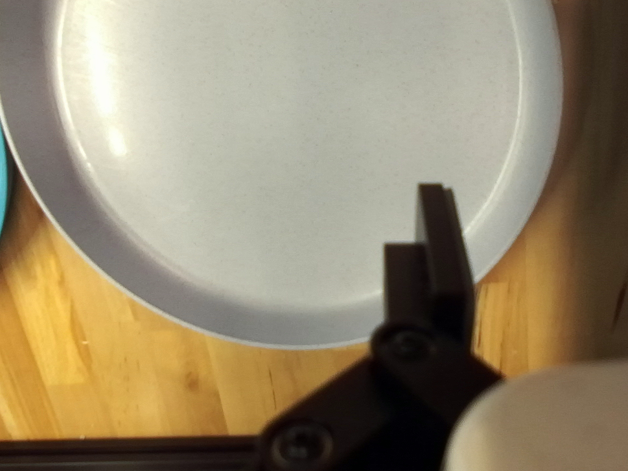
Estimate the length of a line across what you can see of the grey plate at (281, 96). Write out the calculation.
Actual size ≈ 25.0 cm
Edges: (1, 112), (560, 112)
Apparent size = 560 - 1 = 559 px
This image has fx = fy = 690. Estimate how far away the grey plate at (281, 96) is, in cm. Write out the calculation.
Distance = focal length * actual size / apparent size = 690 * 25.0 / 559 = 30.9 cm
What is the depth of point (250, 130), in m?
0.329
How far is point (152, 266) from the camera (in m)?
0.360
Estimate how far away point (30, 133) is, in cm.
32.4
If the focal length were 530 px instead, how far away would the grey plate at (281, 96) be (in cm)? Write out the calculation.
Distance = focal length * actual size / apparent size = 530 * 25.0 / 559 = 23.7 cm
